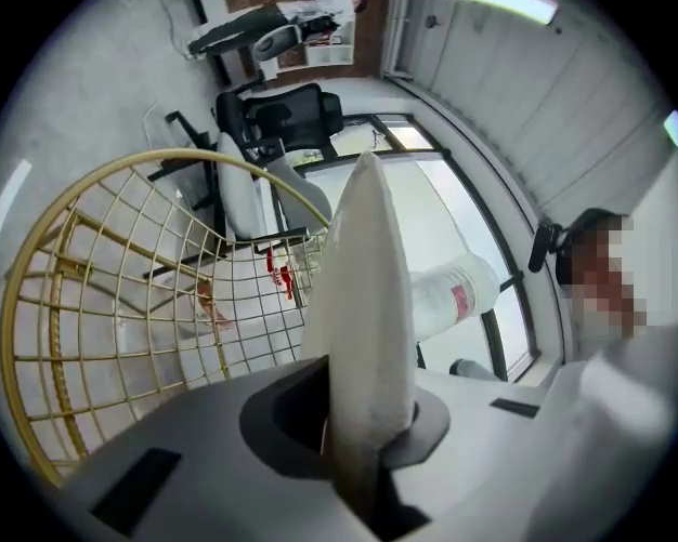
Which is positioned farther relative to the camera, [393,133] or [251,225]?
[393,133]

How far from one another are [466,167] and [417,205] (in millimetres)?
910

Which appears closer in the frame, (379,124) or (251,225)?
(251,225)

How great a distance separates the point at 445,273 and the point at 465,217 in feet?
4.33

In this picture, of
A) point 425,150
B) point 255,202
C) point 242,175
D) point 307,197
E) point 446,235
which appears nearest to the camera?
point 242,175

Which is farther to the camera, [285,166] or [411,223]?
[411,223]

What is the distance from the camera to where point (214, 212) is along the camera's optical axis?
3.488 ft

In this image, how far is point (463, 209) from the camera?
55.92 inches

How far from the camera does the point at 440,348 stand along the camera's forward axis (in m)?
1.05

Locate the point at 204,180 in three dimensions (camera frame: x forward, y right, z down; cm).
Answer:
(88.5, -95.8, -65.5)

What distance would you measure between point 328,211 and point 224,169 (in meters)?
0.57

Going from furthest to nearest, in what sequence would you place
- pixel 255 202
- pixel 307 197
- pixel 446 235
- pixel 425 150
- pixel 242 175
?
1. pixel 425 150
2. pixel 446 235
3. pixel 307 197
4. pixel 255 202
5. pixel 242 175

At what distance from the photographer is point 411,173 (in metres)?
1.53

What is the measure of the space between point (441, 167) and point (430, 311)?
6.428 ft

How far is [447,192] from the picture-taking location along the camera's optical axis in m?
1.48

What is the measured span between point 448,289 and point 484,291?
6.63 inches

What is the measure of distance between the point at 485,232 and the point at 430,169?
922 mm

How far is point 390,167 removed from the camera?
1553 millimetres

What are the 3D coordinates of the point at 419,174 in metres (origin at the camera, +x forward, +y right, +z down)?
(1.528, 0.871, -1.049)

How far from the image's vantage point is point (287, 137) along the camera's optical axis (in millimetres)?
976

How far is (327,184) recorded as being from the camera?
1491mm

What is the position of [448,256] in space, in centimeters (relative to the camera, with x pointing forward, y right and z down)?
(127.5, 96.0, -12.7)

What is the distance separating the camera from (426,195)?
1455mm
